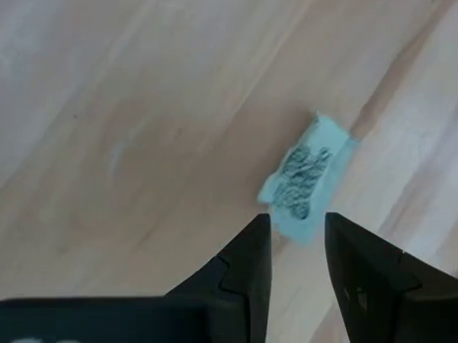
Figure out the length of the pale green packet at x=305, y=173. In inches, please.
2.0 in
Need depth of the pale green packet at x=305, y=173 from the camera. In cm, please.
12.9 cm
